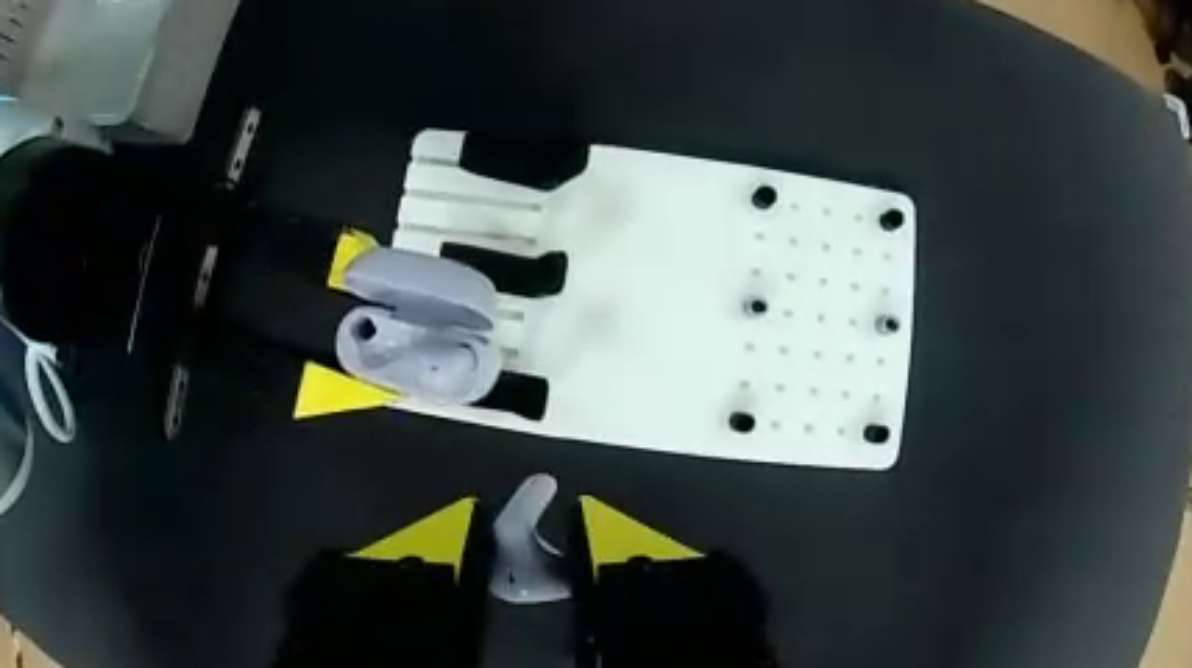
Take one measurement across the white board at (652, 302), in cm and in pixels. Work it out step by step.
Physical span ≈ 15.7 cm
Edges: (635, 447), (671, 157)
Span in the image = √((671 - 635)² + (447 - 157)²) = 292 px
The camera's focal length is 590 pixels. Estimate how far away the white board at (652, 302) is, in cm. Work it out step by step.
Distance from the camera = focal length × physical span / span in the image = 590 × 15.7 / 292 = 31.7 cm
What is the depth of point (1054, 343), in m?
0.280
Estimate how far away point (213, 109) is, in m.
0.356
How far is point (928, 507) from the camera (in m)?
0.276
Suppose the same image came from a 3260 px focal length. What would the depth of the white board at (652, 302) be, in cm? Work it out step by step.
Distance from the camera = focal length × physical span / span in the image = 3260 × 15.7 / 292 = 175.3 cm
